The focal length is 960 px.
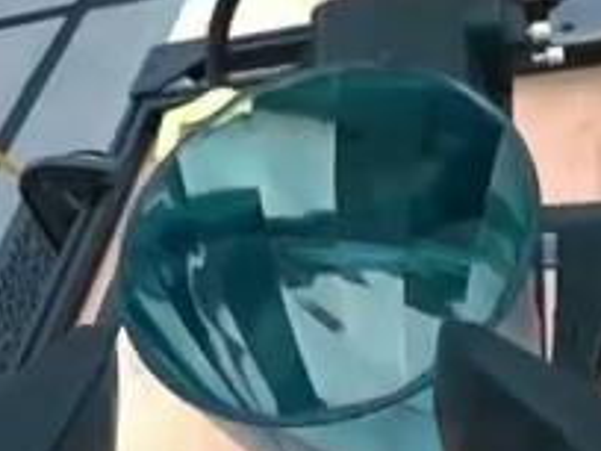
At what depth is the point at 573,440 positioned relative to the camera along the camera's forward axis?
78 millimetres

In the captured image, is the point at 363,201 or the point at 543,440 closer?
the point at 543,440

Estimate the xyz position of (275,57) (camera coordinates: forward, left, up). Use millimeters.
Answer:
(697, 21, 123)

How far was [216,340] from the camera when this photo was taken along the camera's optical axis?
0.24m

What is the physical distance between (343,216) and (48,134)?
229.5 centimetres

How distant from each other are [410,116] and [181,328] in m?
0.07

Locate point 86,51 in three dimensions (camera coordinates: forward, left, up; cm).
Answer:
(268.9, 62.0, 50.0)

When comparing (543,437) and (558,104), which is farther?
(558,104)

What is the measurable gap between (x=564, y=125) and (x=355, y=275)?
14.16 inches

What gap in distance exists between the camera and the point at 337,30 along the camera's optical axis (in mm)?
278

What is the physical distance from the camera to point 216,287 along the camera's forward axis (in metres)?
0.24

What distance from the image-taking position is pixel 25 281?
0.65m

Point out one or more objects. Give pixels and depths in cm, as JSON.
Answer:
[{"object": "tumbler", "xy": [349, 299], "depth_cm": 25.8}]

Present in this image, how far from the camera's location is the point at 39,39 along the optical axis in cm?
283.5

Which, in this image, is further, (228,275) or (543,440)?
(228,275)

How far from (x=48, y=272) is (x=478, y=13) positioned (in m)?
0.44

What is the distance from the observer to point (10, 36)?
114.29 inches

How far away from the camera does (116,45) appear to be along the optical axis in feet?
8.73
